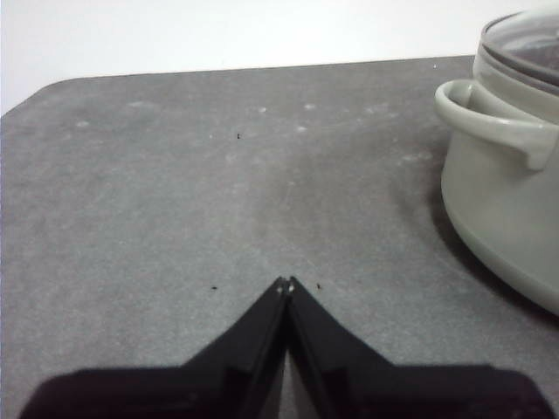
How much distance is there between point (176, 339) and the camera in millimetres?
245

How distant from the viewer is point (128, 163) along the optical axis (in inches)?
16.96

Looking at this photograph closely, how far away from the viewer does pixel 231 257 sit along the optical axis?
0.303 meters

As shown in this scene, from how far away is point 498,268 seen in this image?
24.4cm

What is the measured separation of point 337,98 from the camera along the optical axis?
22.20 inches

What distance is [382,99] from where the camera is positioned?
0.553 m

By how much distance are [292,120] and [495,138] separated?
33.8 cm

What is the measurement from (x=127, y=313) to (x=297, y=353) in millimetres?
196

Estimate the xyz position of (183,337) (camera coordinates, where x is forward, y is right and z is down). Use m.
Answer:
(0.246, -0.063, 0.079)

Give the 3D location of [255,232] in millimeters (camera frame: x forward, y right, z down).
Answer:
(326, -25, 19)

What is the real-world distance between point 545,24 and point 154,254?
343 mm

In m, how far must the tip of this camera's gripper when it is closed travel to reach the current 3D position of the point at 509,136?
0.135

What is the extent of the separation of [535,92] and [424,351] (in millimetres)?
150

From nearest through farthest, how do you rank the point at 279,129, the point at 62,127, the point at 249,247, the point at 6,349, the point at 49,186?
the point at 6,349 → the point at 249,247 → the point at 49,186 → the point at 279,129 → the point at 62,127

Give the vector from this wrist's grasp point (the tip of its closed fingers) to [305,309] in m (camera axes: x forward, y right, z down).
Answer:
(-0.028, 0.005, -0.001)

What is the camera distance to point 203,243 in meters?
0.317

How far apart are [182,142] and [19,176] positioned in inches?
6.74

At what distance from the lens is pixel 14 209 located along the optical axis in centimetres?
36.8

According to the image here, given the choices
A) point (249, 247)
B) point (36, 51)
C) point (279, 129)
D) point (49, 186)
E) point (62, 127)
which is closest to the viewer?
point (249, 247)

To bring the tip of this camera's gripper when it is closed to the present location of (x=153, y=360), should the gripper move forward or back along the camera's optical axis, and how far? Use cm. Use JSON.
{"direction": "forward", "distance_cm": 10.1}

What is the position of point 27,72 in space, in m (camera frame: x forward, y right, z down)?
(0.690, -0.449, -0.239)

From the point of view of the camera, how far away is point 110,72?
2.286ft

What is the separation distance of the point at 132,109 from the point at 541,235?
0.521 meters

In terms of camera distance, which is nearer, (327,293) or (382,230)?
(327,293)

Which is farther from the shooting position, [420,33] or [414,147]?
[420,33]

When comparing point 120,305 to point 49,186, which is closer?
point 120,305

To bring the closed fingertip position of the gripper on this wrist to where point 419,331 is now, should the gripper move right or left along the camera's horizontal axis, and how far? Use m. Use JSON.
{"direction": "right", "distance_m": 0.081}
